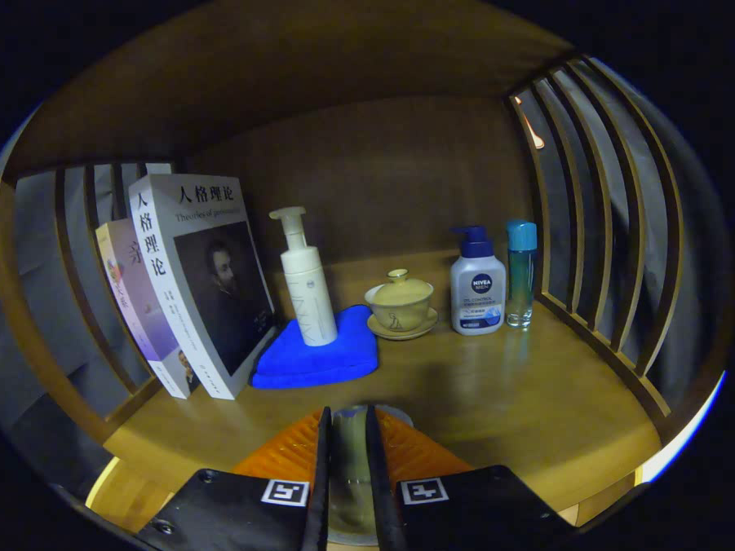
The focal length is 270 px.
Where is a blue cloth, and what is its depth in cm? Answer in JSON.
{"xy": [295, 365], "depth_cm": 25.8}
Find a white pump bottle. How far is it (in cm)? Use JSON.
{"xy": [302, 266], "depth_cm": 27.0}
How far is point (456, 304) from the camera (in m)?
0.276
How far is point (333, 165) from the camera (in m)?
0.309
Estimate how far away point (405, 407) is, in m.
0.203
